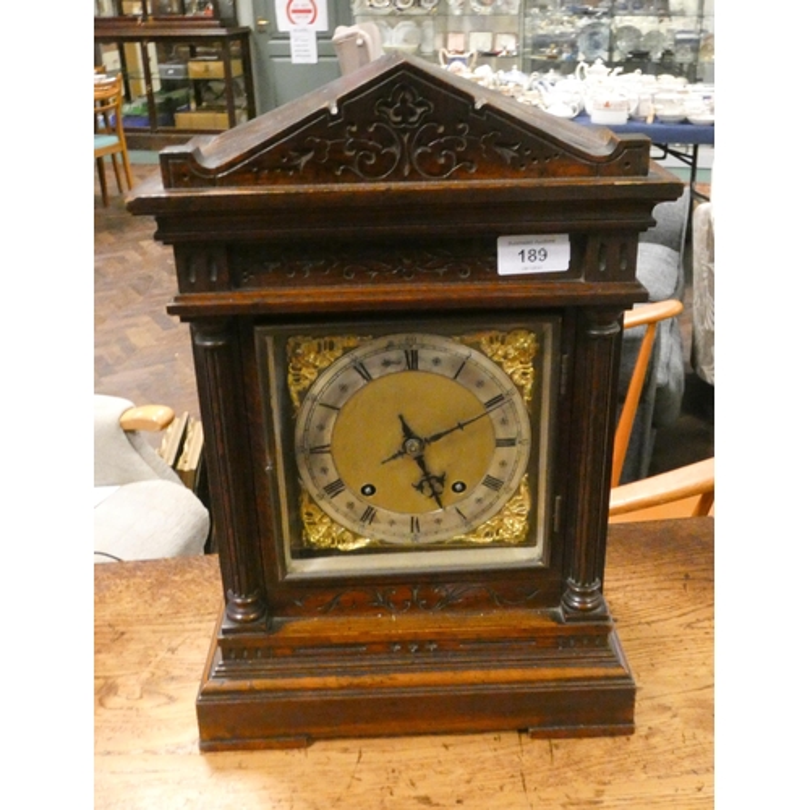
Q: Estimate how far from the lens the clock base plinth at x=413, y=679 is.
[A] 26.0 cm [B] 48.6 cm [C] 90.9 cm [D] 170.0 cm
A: C
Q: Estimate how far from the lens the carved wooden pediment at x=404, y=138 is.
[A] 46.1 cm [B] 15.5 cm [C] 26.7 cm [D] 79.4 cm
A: D
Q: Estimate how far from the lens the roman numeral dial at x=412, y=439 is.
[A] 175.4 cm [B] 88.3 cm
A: B
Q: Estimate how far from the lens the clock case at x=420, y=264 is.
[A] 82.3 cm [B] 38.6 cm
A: A
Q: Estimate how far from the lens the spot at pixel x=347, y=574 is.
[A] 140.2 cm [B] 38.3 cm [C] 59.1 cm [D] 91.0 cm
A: D
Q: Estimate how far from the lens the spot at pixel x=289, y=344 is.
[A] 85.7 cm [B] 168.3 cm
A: A
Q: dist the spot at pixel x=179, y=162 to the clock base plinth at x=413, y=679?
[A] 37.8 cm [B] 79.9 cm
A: A
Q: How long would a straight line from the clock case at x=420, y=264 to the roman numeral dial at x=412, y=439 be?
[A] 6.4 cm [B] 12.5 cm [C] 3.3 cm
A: B
